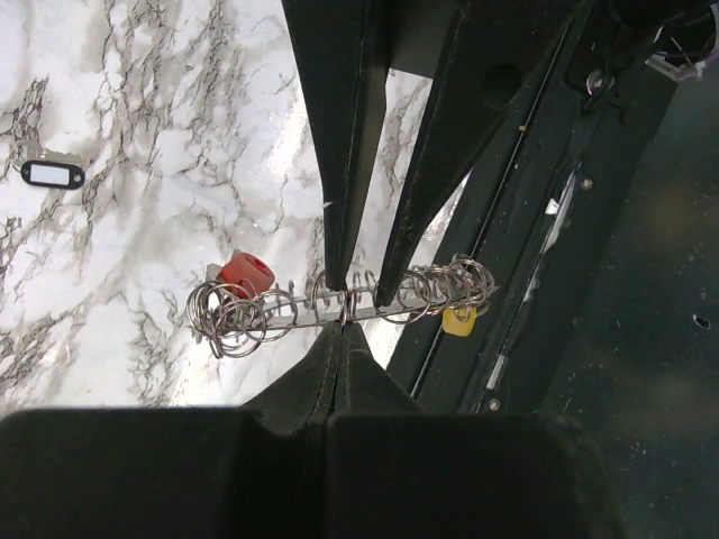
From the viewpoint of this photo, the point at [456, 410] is 433mm away.
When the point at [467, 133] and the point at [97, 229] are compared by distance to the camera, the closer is the point at [467, 133].
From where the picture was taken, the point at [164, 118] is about 387mm away.
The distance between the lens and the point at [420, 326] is 428mm.
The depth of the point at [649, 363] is 458mm.
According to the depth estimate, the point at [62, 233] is 379mm from the camera.
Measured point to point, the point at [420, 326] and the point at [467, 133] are 341mm apart.
